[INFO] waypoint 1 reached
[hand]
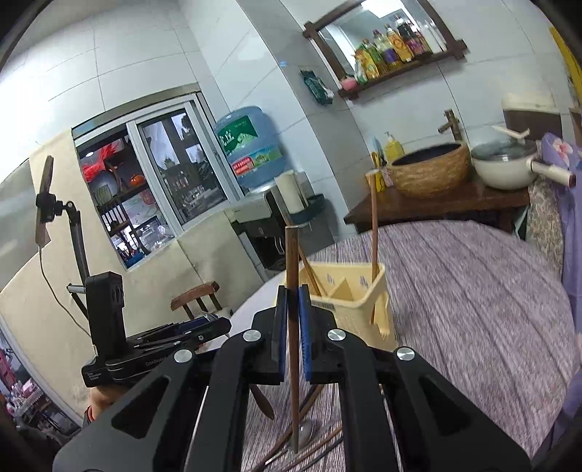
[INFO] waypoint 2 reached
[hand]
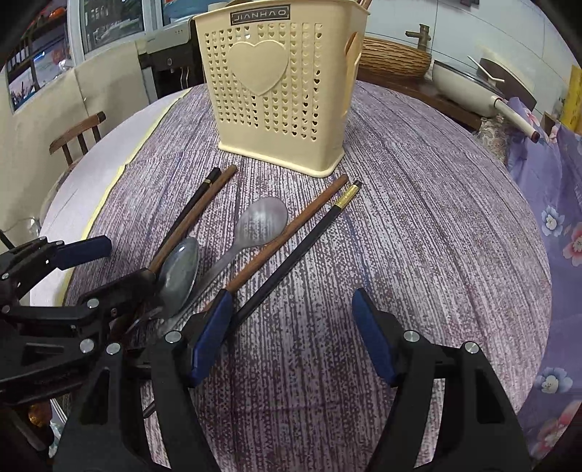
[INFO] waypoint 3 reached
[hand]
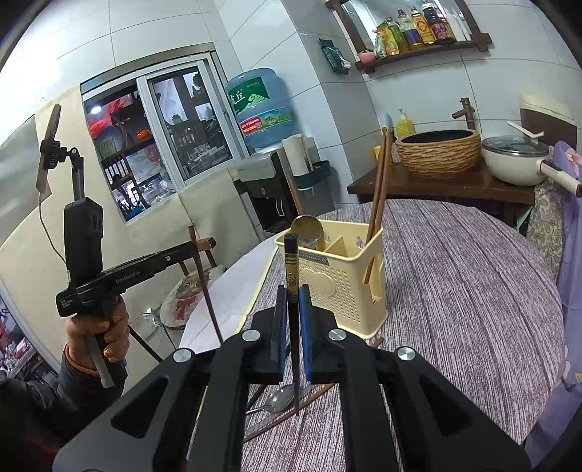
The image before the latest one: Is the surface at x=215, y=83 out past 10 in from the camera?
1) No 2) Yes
1) No
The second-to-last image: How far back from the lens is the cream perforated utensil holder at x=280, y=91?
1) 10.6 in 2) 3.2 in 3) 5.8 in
3) 5.8 in
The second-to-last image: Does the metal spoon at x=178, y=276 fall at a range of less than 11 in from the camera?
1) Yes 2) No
1) Yes
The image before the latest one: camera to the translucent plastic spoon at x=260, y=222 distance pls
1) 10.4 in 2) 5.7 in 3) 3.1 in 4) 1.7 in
2) 5.7 in
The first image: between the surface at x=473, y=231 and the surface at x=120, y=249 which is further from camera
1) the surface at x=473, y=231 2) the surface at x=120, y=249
2) the surface at x=120, y=249
